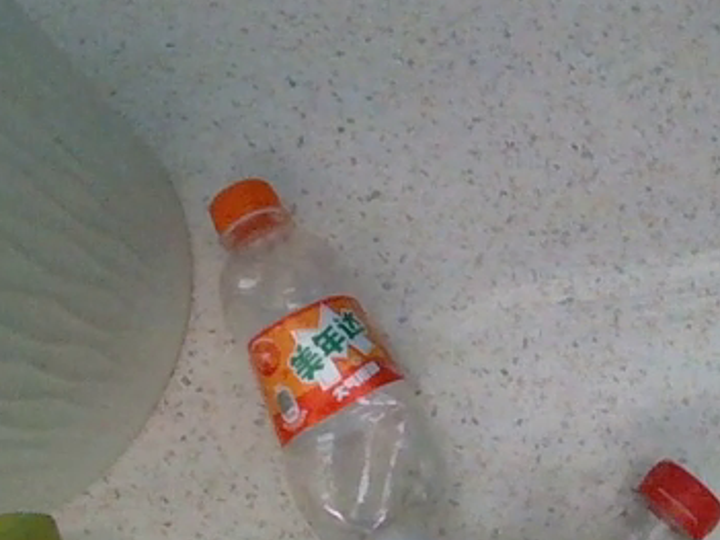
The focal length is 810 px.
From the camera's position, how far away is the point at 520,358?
346mm

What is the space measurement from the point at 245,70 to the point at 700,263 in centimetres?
23.9

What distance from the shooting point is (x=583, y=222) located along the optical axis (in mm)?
355

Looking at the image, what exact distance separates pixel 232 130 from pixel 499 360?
0.173 meters

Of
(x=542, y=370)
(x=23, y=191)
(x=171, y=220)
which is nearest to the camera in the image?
(x=23, y=191)

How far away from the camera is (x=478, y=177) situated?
37.1 centimetres

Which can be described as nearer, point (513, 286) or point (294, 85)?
point (513, 286)

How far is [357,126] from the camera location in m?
0.390

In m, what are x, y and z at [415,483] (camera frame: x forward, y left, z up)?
(0.296, -0.021, -0.078)

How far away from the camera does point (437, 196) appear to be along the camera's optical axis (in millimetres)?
373

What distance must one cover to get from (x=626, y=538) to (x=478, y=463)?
67 mm

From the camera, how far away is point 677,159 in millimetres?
354

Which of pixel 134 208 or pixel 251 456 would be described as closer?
pixel 134 208

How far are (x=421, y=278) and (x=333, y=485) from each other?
0.352 feet

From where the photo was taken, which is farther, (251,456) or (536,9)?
(536,9)

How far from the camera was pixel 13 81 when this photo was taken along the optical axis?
0.246 meters

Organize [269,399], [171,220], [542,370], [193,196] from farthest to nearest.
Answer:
1. [193,196]
2. [171,220]
3. [542,370]
4. [269,399]

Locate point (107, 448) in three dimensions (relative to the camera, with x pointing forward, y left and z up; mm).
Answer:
(351, 105, -75)

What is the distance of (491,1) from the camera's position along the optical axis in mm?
393

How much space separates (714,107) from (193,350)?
0.870 feet

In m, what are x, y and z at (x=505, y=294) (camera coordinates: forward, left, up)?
(0.354, -0.065, -0.011)

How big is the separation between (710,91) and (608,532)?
0.671 ft

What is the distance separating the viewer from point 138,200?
1.100 feet
